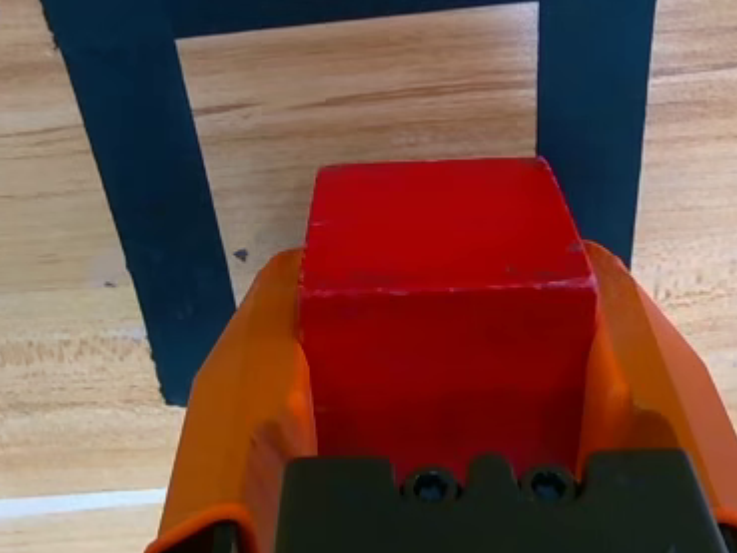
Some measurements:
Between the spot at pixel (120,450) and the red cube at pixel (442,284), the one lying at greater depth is the spot at pixel (120,450).
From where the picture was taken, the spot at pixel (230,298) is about 16 cm away.
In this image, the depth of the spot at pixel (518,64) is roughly 14 cm.
